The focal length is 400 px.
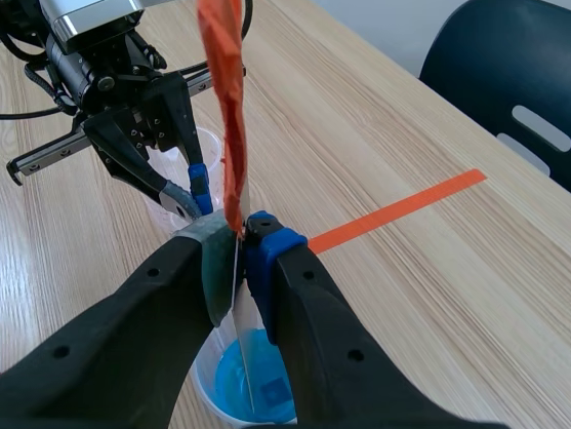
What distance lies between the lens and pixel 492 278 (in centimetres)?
38.8

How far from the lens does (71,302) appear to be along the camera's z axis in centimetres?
39.1

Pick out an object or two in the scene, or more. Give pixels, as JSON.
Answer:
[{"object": "plastic cup", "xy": [244, 354]}, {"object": "solution", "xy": [271, 391]}]

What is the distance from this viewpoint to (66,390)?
0.057m

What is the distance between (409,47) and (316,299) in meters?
0.950

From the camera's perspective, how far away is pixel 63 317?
380mm

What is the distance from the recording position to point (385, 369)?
0.063 m

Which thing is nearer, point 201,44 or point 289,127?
point 289,127

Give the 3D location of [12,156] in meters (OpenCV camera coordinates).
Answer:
(-0.369, -0.079, 0.534)

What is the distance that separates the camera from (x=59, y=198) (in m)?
0.481

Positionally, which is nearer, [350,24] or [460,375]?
[460,375]

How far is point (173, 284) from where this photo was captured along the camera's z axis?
0.086 metres

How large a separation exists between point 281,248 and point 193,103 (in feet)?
1.769

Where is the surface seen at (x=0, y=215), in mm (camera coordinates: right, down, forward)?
(-339, 1, 468)

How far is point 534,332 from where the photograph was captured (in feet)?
1.158

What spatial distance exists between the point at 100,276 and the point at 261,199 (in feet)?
0.625

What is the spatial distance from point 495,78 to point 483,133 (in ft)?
0.697

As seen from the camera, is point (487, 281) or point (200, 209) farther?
point (487, 281)
